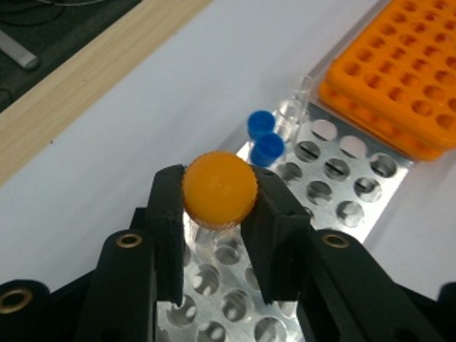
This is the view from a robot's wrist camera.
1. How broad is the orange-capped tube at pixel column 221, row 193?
About 2.1 cm
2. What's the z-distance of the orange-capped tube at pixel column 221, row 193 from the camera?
About 8.7 cm
